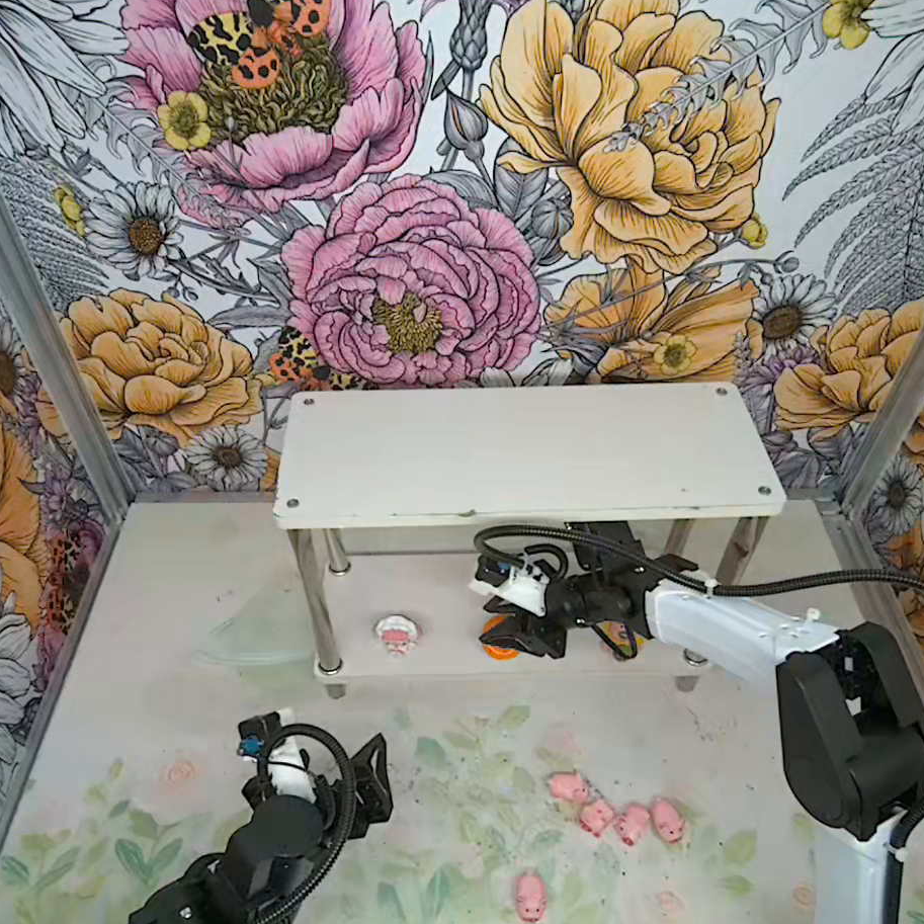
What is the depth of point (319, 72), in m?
0.812
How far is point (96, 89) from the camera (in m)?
0.818
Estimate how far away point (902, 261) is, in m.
0.986
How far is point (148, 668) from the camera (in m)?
1.017
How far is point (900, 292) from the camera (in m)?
1.016
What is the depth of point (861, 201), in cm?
92.5
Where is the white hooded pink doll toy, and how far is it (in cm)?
(397, 634), 92.2 cm
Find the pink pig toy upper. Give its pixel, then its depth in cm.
(570, 786), 90.0 cm
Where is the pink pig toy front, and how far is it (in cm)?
(530, 895), 82.6 cm
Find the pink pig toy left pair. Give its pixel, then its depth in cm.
(594, 817), 87.4 cm
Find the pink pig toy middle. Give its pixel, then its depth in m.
(632, 823), 0.870 m
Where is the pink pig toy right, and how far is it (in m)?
(663, 815), 0.883 m
